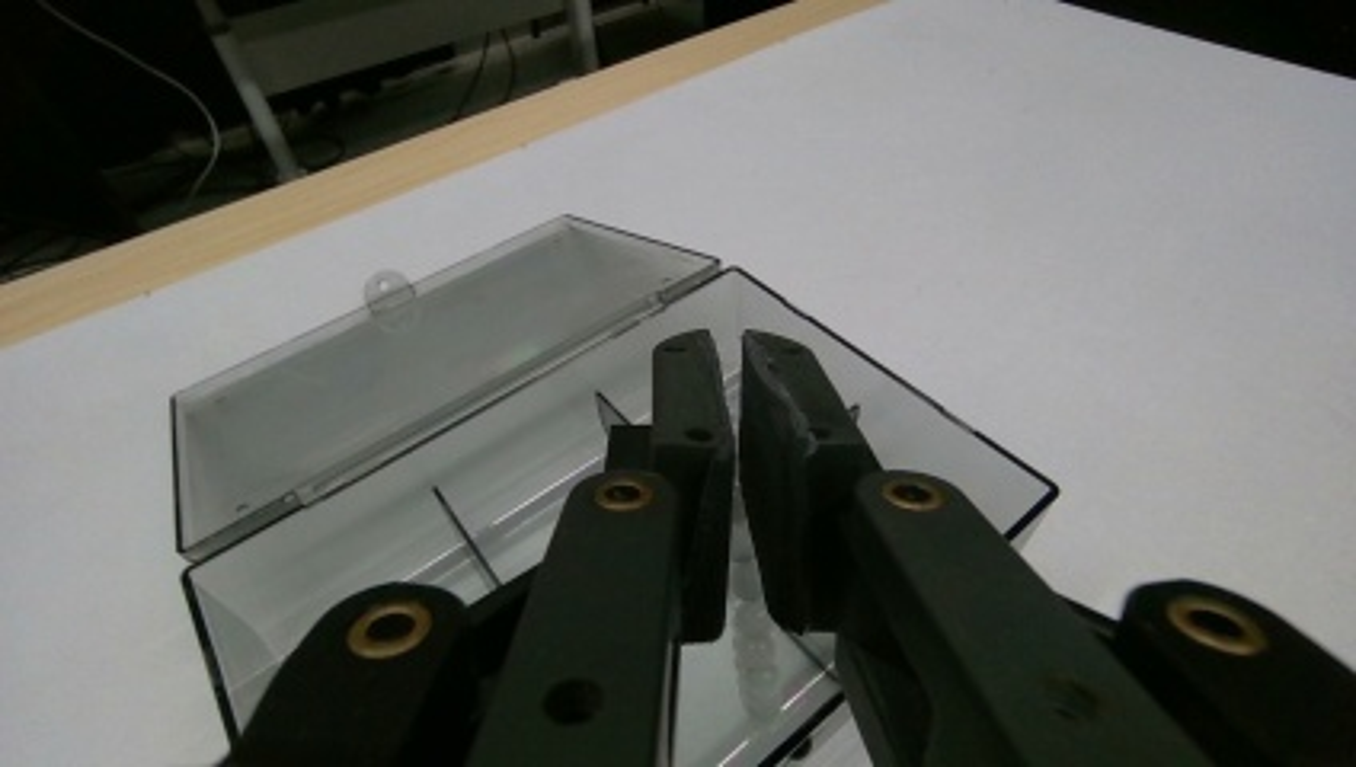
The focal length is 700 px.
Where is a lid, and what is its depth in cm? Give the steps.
Location: (311, 413)
Opposite edges: (176, 485), (618, 234)
Size in the image = √((618 − 176)² + (485 − 234)²) = 508 px
True size ≈ 18.8 cm
Depth = focal length × true size / size in the image = 700 × 18.8 / 508 = 25.9 cm
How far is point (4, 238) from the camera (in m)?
1.381
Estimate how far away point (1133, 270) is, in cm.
29.2
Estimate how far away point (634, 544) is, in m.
0.067
